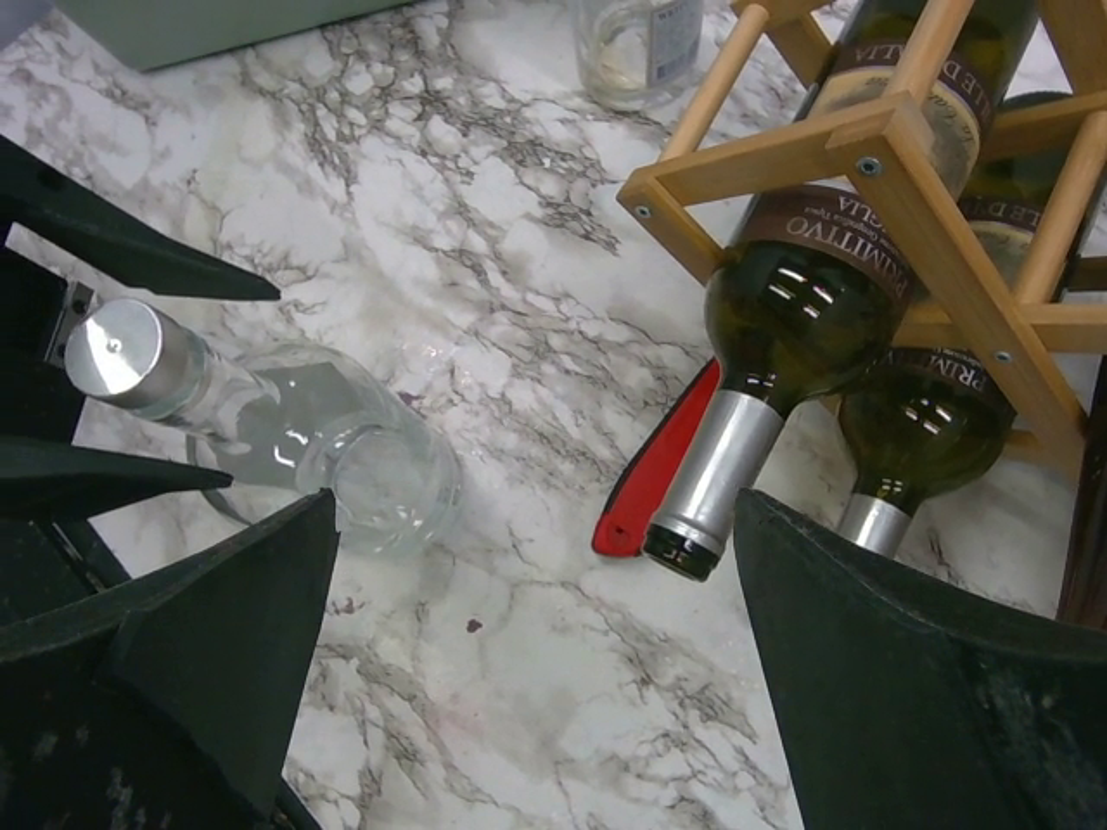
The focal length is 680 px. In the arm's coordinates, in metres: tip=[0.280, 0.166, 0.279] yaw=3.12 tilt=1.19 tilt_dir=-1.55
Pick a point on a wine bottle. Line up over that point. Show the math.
Wine bottle: pixel (779, 348)
Where the gripper would land: (602, 591)
Offset right in the image ~ 0.077 m
Offset up in the image ~ 0.074 m
Image right, in the arm's axes = (cos(yaw), sin(yaw)) = (cos(3.12), sin(3.12)) = (-1.000, 0.022)
Image up, in the arm's axes = (-sin(yaw), cos(yaw)) = (-0.022, -1.000)
Move = offset right * image right + offset up * image up = 0.077 * (-1.000, 0.022) + 0.074 * (-0.022, -1.000) = (-0.079, -0.072) m
New position = tip + move = (0.280, 0.166) + (-0.079, -0.072) = (0.201, 0.094) m
Distance to move = sqrt((-0.079)**2 + (-0.072)**2) = 0.107 m
Lined up before the move (within 0.02 m)? 0.107 >= 0.02, so no
